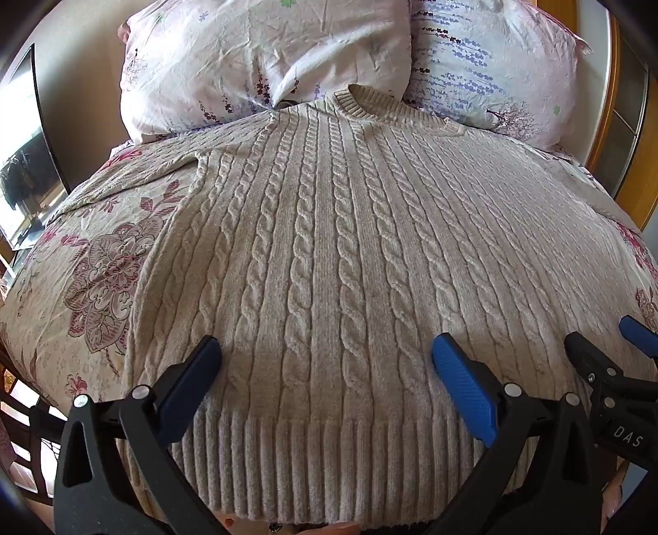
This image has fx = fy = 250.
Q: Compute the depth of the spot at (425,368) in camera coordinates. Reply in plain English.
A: It's roughly 4.0 inches from the lens.
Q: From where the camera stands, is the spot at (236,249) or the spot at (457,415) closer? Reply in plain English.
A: The spot at (457,415) is nearer.
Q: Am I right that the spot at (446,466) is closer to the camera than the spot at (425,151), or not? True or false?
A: true
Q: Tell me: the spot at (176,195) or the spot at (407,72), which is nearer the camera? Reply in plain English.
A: The spot at (176,195) is closest.
